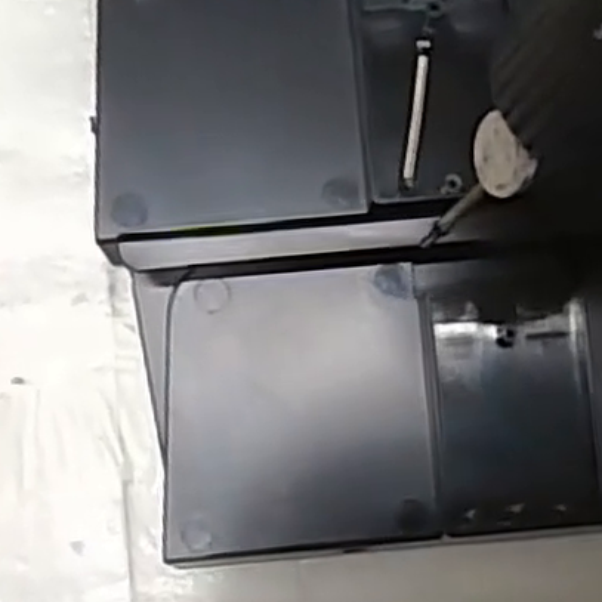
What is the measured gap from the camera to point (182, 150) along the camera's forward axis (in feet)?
0.82

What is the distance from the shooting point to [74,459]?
26.1 cm

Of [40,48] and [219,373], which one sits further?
[40,48]

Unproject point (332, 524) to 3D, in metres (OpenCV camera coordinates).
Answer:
(0.007, 0.053, 0.241)

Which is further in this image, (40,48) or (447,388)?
(40,48)

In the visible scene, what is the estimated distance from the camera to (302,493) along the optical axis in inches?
9.57

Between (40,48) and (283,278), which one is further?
(40,48)

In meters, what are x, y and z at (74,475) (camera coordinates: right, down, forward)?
(-0.056, 0.044, 0.261)

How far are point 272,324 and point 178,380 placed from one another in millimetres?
26

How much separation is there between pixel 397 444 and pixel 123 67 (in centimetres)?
11.1

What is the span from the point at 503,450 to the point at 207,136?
0.10 metres

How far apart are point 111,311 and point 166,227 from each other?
3.1cm

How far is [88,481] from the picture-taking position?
0.26 metres

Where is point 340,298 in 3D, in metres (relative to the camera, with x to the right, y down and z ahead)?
(0.010, -0.001, 0.246)

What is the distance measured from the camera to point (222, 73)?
253 millimetres

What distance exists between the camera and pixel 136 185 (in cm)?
24.9

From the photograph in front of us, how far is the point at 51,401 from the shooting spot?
262 millimetres

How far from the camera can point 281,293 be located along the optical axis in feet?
0.81

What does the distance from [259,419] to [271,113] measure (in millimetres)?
73

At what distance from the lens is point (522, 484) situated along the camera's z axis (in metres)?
0.24

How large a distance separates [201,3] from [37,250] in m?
0.07
